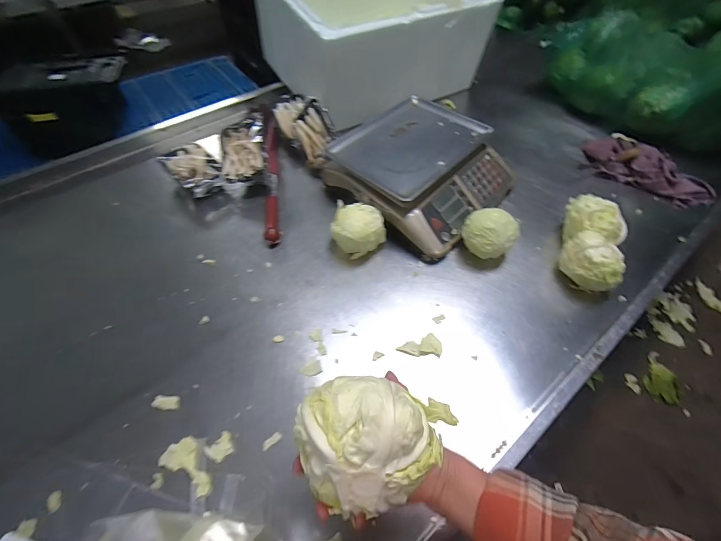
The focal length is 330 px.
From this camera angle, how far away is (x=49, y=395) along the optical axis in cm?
50.7

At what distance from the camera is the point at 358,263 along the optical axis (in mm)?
682

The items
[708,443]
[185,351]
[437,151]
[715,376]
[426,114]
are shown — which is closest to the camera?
[185,351]

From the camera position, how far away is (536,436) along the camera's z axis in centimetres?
46.5

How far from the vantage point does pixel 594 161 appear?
0.864m

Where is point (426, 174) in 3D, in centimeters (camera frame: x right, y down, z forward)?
(13.7, -20.0, 69.5)

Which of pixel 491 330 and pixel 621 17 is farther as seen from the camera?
pixel 621 17

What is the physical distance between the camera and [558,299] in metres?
0.631

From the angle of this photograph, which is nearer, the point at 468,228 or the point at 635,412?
the point at 468,228

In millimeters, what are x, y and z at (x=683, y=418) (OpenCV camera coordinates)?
(1186, 541, 1219)

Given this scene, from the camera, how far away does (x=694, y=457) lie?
1.155m

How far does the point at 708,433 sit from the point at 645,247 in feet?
3.181

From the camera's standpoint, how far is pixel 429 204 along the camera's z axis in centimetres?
68.3

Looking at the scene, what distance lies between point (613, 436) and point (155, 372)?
1499 mm

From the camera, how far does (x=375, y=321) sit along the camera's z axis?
1.991ft

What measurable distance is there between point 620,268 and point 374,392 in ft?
1.842

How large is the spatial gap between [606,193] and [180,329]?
0.986 metres

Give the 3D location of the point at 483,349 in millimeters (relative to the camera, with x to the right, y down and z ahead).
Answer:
(212, 136, 573)

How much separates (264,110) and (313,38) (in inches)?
9.33

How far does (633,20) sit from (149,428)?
1438 mm

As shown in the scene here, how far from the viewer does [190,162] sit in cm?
80.5

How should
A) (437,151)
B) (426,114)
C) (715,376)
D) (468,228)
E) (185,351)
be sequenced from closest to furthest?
(185,351)
(468,228)
(437,151)
(426,114)
(715,376)

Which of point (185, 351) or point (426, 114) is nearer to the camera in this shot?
point (185, 351)
